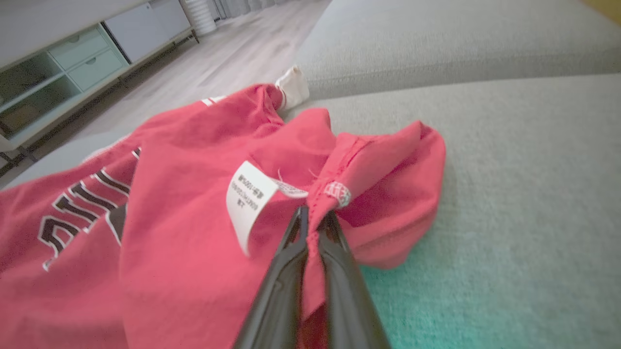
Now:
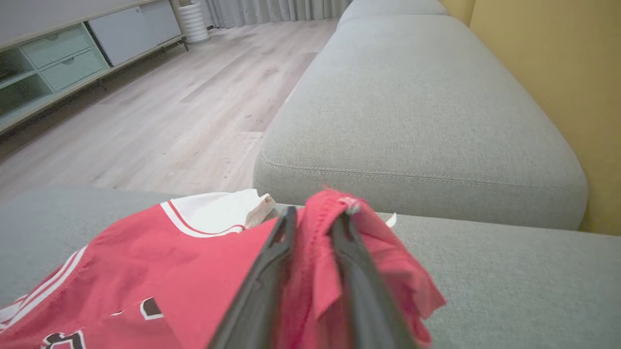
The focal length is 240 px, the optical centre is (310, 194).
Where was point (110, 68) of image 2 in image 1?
[129, 65]
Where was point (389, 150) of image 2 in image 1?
[418, 44]
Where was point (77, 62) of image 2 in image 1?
[99, 62]
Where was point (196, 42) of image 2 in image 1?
[205, 34]
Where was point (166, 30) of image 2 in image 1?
[175, 24]
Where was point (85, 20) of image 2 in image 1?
[102, 20]
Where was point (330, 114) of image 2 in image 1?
[351, 29]
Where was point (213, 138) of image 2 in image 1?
hidden
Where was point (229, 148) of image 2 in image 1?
hidden
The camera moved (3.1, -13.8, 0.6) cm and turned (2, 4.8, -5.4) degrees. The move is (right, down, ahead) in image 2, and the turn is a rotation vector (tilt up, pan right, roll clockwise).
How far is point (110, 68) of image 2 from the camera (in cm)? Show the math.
Match in image 1: (129, 65)
Lens distortion: too large to triangulate
Depth by eye ≈ 172.2 cm
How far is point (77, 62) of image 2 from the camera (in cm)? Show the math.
Match in image 1: (99, 62)
Lens distortion: too large to triangulate
Depth by eye ≈ 152.0 cm
